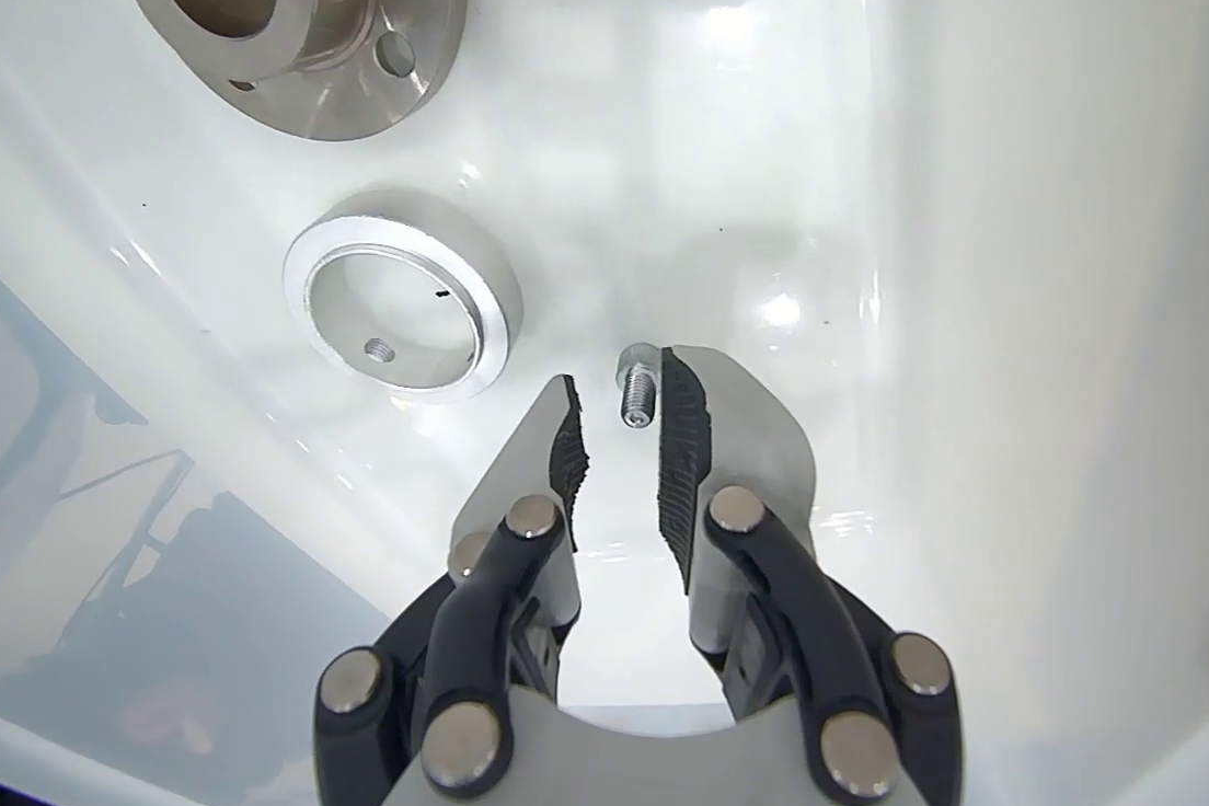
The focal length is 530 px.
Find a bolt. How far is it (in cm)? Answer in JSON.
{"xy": [637, 390], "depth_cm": 12.6}
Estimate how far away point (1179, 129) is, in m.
0.088
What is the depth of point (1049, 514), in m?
0.165
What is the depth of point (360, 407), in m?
0.154
